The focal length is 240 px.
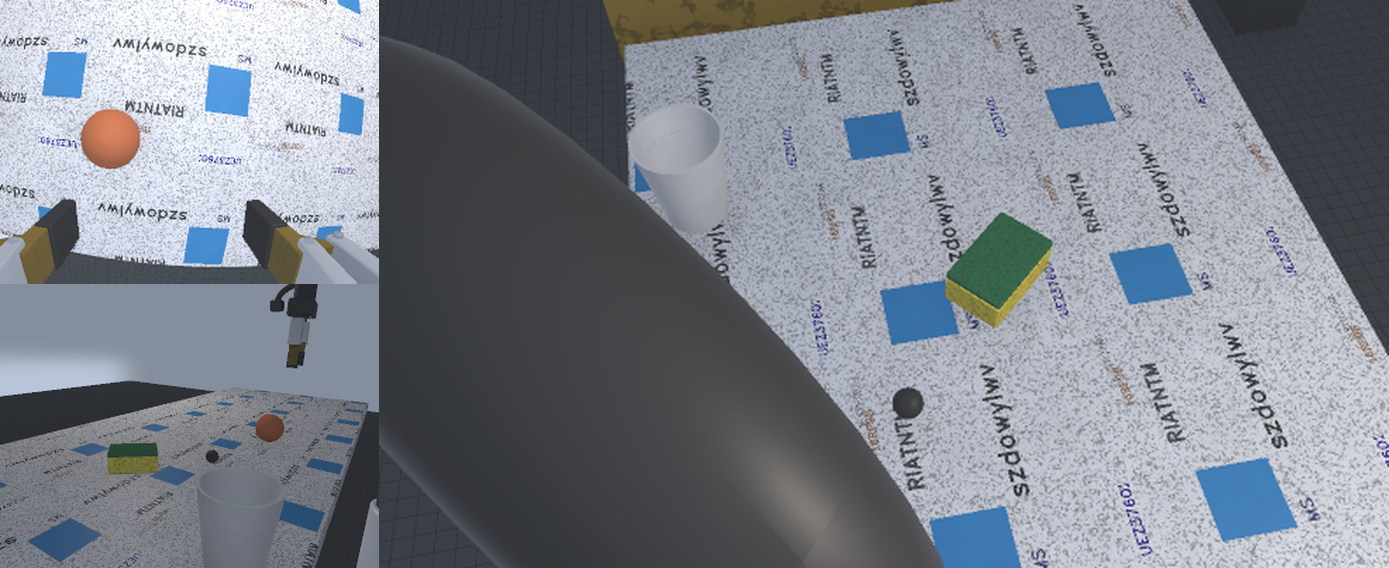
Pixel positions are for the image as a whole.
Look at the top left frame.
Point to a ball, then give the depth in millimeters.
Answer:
(110,138), 225 millimeters

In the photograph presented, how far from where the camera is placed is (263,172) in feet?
1.040

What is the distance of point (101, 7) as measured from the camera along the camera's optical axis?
0.270 metres

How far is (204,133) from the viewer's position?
0.302 m

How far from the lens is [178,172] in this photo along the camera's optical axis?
303 mm

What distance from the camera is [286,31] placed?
30.3cm

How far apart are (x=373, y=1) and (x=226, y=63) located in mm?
360

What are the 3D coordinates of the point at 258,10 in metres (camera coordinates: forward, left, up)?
(0.295, -0.100, 0.182)

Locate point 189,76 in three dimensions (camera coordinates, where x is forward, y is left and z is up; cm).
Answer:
(29.3, -0.1, 8.1)

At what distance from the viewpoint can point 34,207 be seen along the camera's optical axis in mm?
285

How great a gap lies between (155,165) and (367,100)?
35.8cm

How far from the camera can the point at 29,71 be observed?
266 millimetres

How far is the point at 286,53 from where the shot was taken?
0.305 metres

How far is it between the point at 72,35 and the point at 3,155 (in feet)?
0.641
